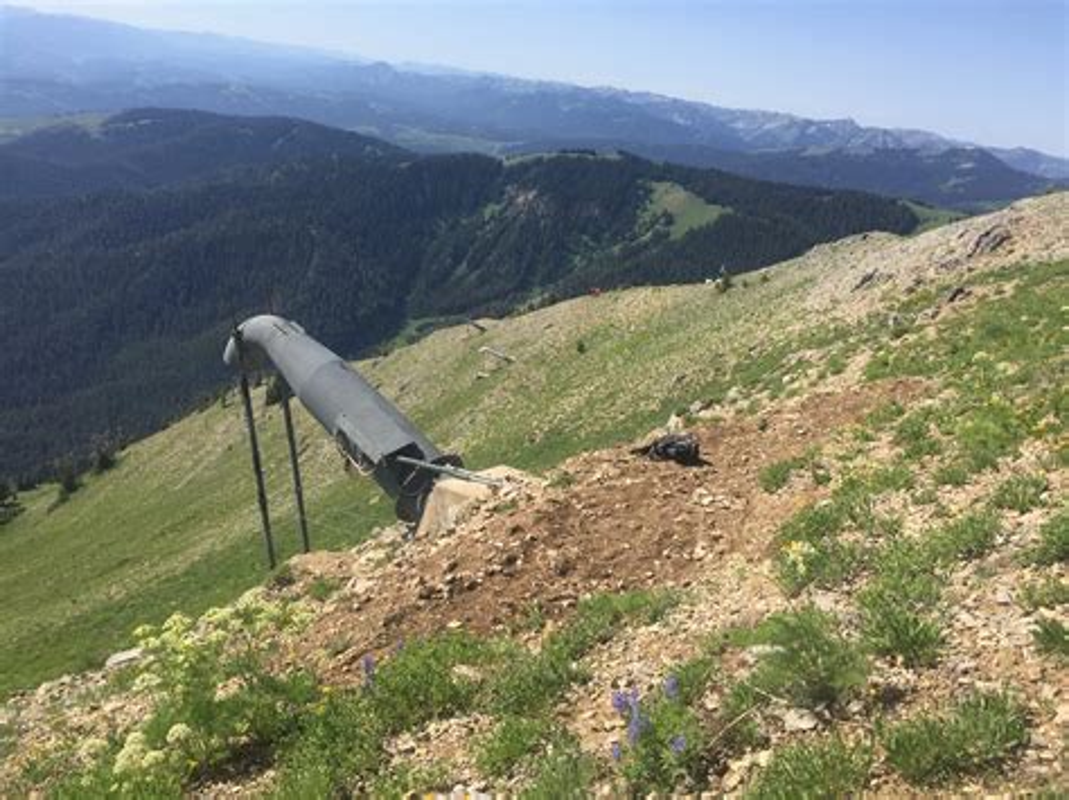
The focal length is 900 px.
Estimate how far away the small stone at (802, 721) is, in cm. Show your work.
Opposite edges: (782, 720), (817, 719)
Physical size ≈ 31.1 cm
Size in the image = √((817 − 782)² + (720 − 719)²) = 35 px
Depth = focal length × physical size ÷ size in the image = 900 × 31.1 ÷ 35 = 799.7 cm
